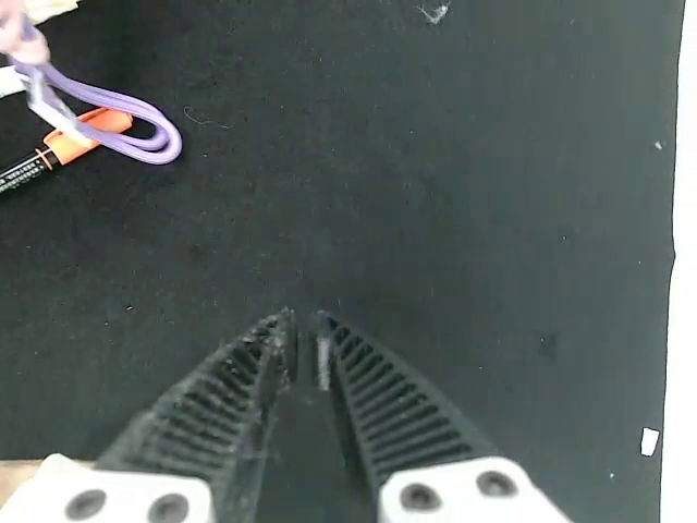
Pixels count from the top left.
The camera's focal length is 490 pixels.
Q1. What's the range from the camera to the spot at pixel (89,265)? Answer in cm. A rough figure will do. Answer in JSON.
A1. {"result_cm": 24}

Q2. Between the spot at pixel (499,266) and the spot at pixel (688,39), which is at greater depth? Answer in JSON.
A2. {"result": "spot at pixel (688,39)"}

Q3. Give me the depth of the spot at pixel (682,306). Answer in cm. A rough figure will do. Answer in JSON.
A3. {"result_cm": 42}

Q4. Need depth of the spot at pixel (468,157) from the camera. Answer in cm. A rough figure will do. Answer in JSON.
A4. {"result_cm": 35}

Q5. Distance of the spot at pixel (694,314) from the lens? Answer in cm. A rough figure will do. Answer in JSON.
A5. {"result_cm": 42}

